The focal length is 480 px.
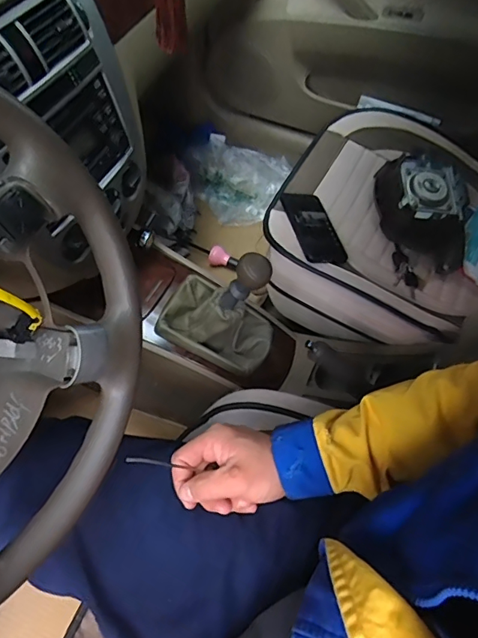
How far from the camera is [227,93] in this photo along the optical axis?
123.6 centimetres

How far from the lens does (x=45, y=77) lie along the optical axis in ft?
1.78

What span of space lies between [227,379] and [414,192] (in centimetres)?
47.1

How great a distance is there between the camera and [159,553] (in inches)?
18.35

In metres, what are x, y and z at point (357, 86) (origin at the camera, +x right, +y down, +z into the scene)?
(0.266, -0.523, 1.066)

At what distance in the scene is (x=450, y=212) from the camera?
2.771ft

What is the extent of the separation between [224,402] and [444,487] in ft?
1.34

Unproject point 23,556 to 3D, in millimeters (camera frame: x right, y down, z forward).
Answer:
(-162, 179, 365)

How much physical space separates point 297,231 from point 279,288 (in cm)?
10.3

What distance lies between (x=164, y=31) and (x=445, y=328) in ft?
1.94

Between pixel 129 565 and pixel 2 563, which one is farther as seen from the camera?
pixel 129 565

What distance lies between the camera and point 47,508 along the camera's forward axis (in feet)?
1.27

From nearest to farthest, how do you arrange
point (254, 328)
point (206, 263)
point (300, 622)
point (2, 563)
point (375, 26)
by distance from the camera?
point (300, 622) → point (2, 563) → point (254, 328) → point (375, 26) → point (206, 263)

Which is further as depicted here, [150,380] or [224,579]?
[150,380]

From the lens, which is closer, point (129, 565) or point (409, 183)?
point (129, 565)

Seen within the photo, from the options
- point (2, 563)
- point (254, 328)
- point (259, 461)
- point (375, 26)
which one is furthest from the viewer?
point (375, 26)

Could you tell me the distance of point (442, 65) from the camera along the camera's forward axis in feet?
3.00

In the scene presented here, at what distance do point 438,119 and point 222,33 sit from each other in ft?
1.74

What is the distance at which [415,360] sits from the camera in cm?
74.9

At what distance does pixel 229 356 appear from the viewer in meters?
0.78

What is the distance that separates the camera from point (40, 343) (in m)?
0.41

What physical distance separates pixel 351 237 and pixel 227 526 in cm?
55.9

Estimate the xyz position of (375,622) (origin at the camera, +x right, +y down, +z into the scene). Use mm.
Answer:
(67, 149, 234)
